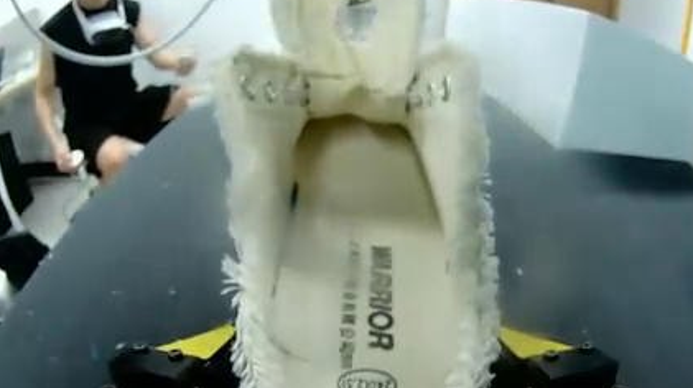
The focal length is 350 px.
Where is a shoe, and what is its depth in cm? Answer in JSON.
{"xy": [362, 273], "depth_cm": 13.1}
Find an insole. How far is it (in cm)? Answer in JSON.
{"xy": [362, 314], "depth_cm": 11.6}
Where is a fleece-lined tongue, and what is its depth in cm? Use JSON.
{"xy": [323, 18], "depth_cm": 16.6}
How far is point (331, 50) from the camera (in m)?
0.171
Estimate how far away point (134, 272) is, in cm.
15.1
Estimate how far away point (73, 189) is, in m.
1.517
